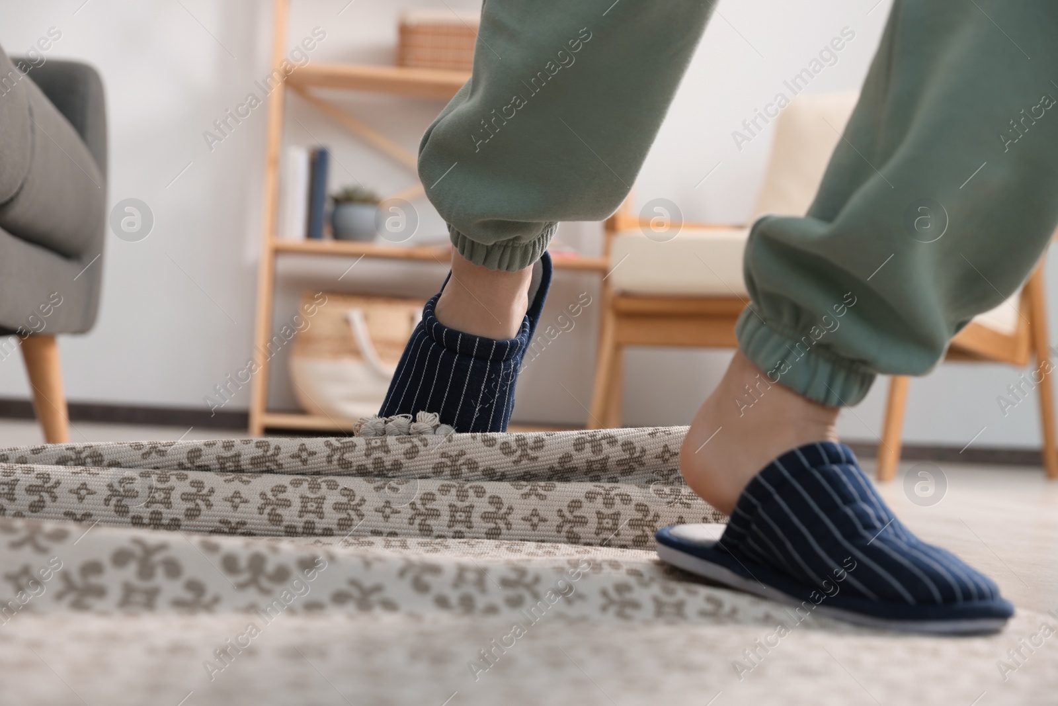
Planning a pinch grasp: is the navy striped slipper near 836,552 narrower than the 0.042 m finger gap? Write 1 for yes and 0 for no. 0
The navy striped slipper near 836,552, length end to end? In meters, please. I'd put the navy striped slipper near 836,552 at 0.224 m.
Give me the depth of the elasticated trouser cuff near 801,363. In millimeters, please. 785 mm.
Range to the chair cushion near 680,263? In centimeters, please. It's about 191.3 cm away.
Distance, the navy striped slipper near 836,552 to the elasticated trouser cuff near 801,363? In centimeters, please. About 12.2 cm, straight-line.
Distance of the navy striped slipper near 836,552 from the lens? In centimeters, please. Close to 75.1 cm.
